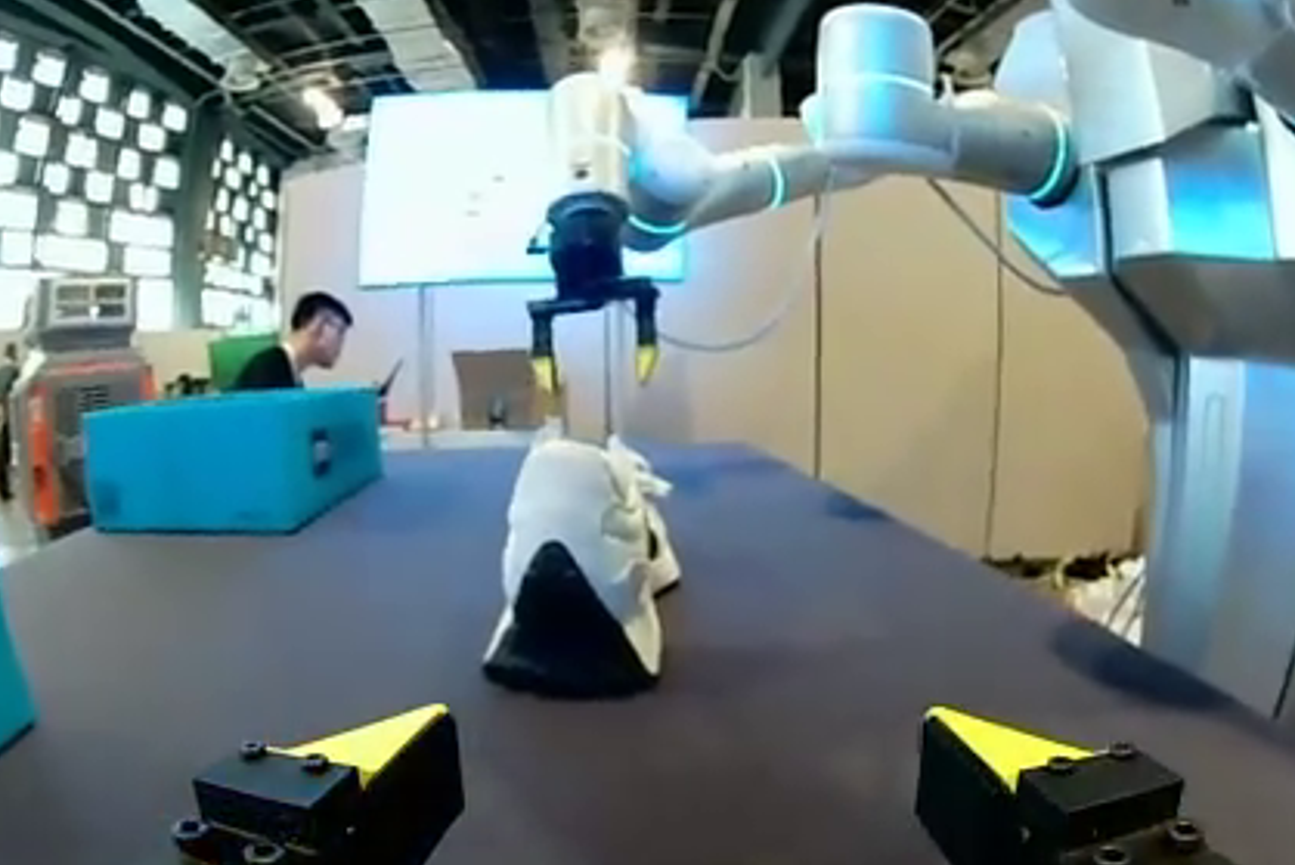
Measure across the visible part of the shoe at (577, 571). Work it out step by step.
Actual span ≈ 7.6 cm
Edges: (504, 559), (651, 584)
Apparent span = √((651 − 504)² + (584 − 559)²) = 149 px
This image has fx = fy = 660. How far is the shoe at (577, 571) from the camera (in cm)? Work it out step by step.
Depth = focal length × actual span / apparent span = 660 × 7.6 / 149 = 33.7 cm
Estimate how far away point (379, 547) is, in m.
0.562
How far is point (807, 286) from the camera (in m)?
2.426
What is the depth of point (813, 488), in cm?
85.6
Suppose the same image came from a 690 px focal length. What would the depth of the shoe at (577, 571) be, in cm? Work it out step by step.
Depth = focal length × actual span / apparent span = 690 × 7.6 / 149 = 35.2 cm
